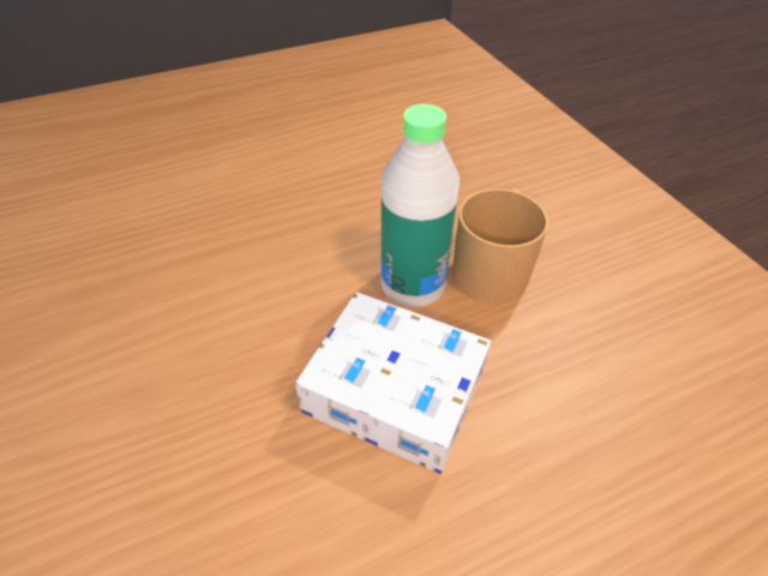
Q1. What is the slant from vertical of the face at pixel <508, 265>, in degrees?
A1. About 1°

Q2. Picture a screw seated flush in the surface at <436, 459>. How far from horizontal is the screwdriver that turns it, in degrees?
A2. About 0°

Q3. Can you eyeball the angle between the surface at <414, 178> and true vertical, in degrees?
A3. About 27°

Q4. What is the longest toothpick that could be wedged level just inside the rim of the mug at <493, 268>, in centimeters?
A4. About 7 cm

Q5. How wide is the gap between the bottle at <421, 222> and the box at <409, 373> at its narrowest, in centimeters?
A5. About 4 cm

